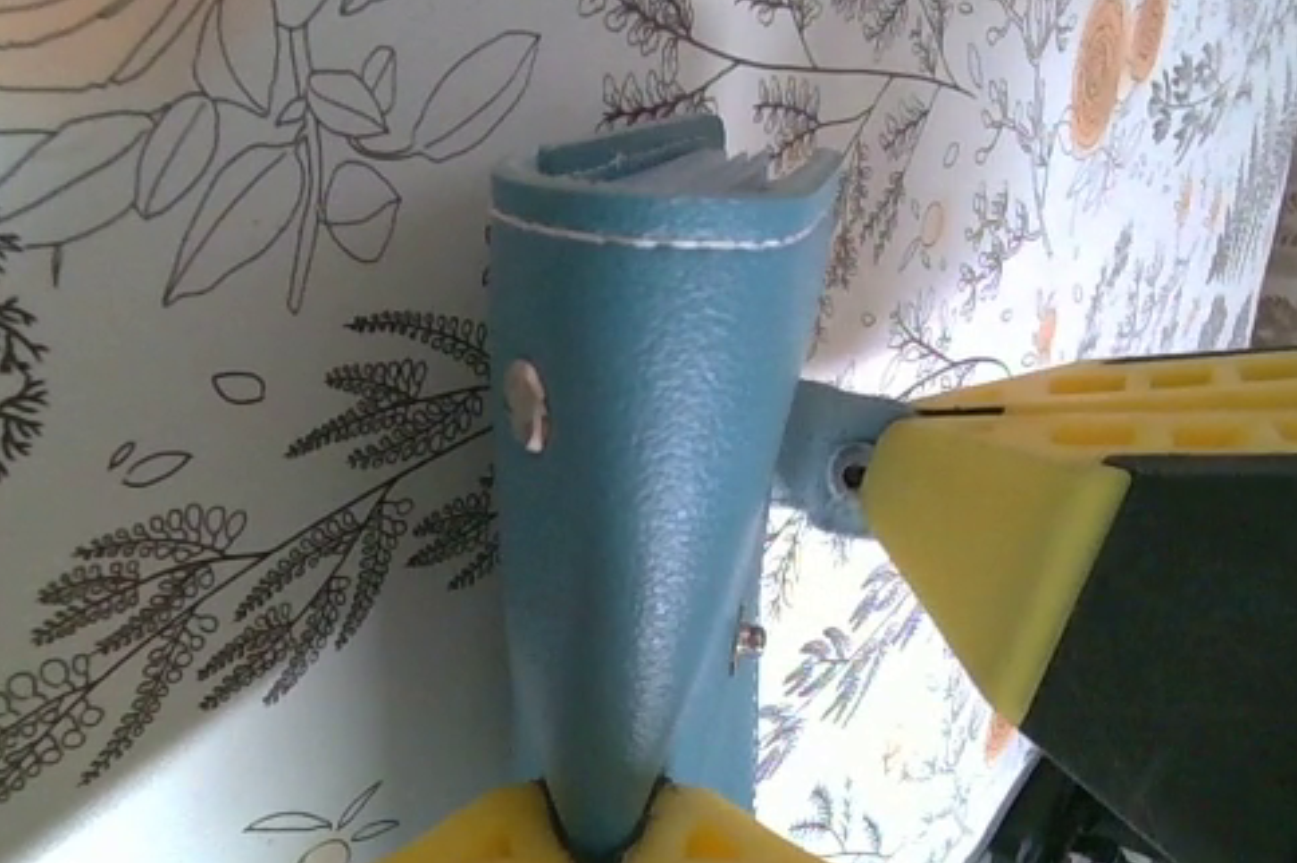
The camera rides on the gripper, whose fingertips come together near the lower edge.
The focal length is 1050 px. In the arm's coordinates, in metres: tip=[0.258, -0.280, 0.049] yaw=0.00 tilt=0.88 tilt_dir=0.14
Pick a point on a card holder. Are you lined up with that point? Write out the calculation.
Card holder: pixel (649, 440)
Spot straight below the gripper: (348, 714)
Offset right in the picture ~ -0.006 m, after correcting for the viewing angle (in raw pixels, the point is right of the landing spot)
Offset up in the picture ~ 0.042 m
Picture right, in the arm's axes = (cos(yaw), sin(yaw)) = (cos(0.00), sin(0.00)) = (1.000, 0.000)
Picture up, in the arm's axes = (-sin(yaw), cos(yaw)) = (0.000, 1.000)
Move = offset right * picture right + offset up * picture up = -0.006 * (1.000, 0.000) + 0.042 * (0.000, 1.000) = (-0.006, 0.042) m
New position = tip + move = (0.258, -0.280) + (-0.006, 0.042) = (0.252, -0.238) m
Length of the move = sqrt((-0.006)**2 + 0.042**2) = 0.042 m
Lined up (within 0.02 m)? 0.042 >= 0.02, so no
